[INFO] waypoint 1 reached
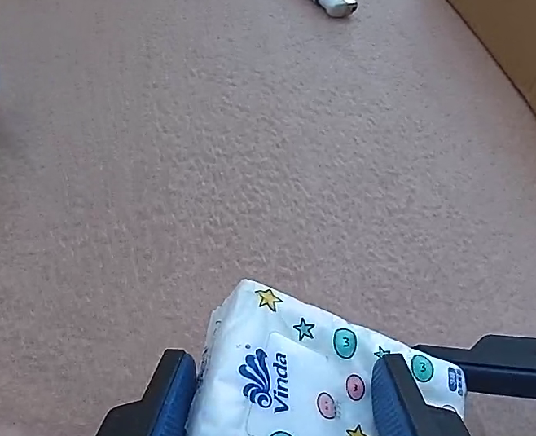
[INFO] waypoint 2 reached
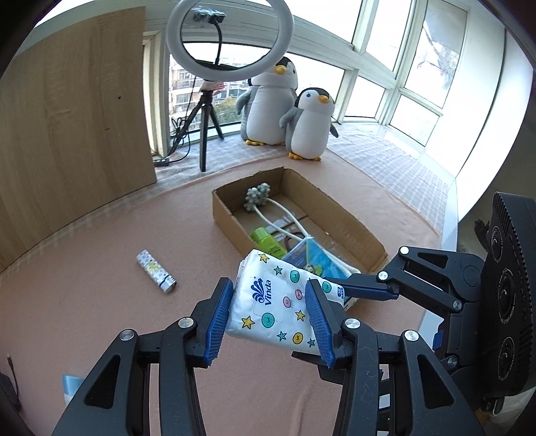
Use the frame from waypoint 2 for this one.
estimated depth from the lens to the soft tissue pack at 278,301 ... 11.0 centimeters
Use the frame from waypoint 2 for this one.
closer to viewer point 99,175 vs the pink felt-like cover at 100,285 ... the pink felt-like cover at 100,285
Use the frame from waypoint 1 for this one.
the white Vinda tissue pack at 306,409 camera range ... 11.0 centimeters
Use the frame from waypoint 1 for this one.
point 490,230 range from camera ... 22.2 centimeters
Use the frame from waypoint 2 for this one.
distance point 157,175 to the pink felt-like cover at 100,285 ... 28.4 centimeters
